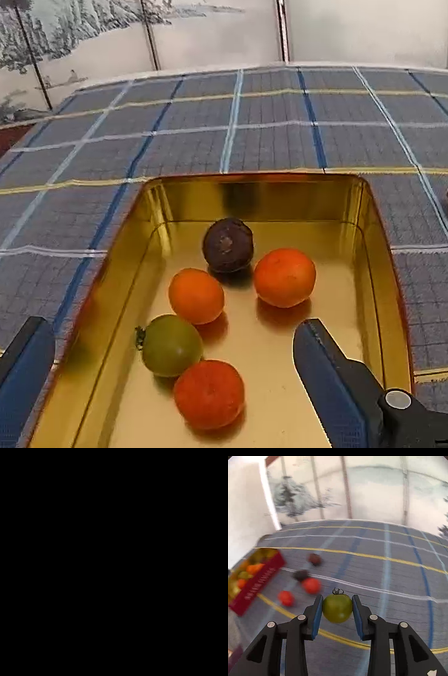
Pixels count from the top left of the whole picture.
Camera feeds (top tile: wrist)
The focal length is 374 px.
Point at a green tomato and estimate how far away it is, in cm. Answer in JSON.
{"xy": [172, 346], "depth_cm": 19.9}
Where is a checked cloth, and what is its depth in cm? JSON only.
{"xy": [61, 199], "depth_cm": 39.7}
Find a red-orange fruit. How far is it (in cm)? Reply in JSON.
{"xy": [208, 394], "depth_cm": 17.2}
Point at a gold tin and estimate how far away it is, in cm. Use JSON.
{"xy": [382, 235], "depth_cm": 20.8}
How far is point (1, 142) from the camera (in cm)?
164.4
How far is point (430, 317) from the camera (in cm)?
20.1
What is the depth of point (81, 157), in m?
0.464
